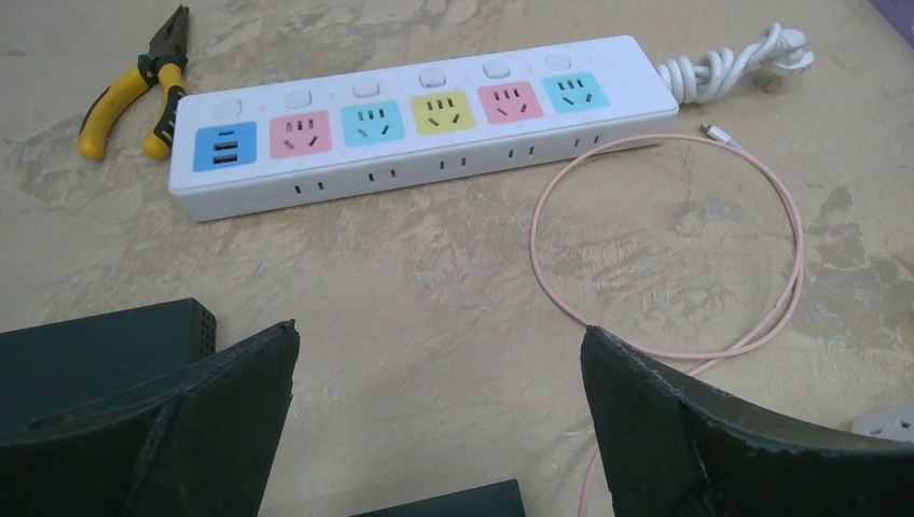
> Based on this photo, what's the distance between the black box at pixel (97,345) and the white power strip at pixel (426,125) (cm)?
19.5
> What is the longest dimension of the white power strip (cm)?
29.6
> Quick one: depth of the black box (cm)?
20.5
